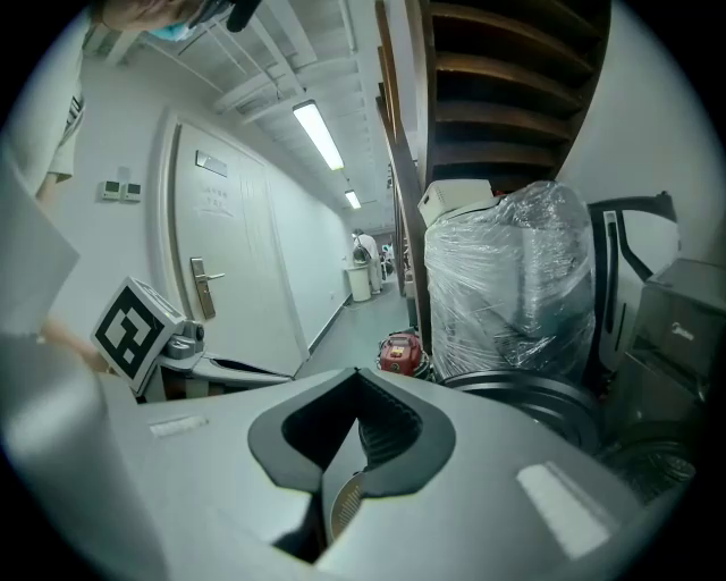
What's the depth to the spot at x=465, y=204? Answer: 64.8 centimeters
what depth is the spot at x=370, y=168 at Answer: 278.5 centimeters
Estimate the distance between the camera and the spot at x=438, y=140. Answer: 80.8 centimeters
